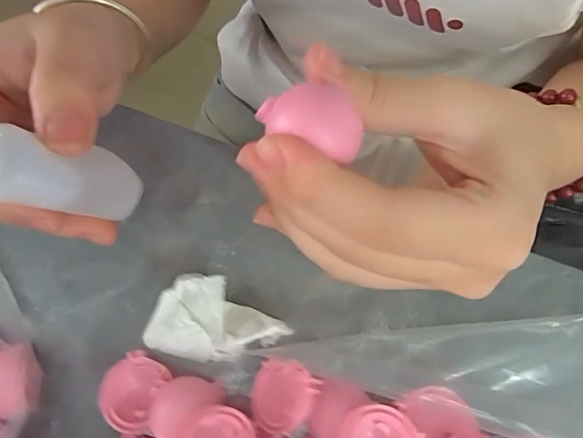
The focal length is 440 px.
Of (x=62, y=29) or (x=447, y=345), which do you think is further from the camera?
(x=447, y=345)

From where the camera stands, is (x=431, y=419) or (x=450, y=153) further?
(x=431, y=419)

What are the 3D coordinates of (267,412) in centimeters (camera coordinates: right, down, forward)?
(-1.0, 8.1, 18.5)

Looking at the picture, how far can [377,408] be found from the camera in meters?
0.173

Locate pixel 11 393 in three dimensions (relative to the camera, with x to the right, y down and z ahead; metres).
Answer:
(-0.109, 0.068, 0.173)

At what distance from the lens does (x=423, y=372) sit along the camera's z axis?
19.4cm

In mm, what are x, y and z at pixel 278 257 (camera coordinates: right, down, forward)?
(-6, 19, 221)

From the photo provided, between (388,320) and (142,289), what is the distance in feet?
0.395

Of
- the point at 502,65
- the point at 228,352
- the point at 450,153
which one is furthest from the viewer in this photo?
the point at 502,65

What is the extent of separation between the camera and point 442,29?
0.816 ft

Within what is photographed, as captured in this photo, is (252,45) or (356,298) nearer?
(356,298)

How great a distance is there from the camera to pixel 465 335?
0.649ft

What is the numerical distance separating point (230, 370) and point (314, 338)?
1.61 inches

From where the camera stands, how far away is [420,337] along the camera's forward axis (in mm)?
200

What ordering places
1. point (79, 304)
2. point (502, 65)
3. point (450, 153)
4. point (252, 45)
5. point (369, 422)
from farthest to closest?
1. point (252, 45)
2. point (502, 65)
3. point (79, 304)
4. point (369, 422)
5. point (450, 153)

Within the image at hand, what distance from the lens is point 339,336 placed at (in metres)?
0.204

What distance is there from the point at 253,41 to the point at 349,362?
1.019ft

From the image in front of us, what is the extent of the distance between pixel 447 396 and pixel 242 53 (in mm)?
342

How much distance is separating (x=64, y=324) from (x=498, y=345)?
0.200 metres

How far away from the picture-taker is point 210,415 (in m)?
0.172

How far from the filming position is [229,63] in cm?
42.7

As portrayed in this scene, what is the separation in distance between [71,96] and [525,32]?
22.5 centimetres

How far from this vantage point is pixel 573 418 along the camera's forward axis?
16.9cm
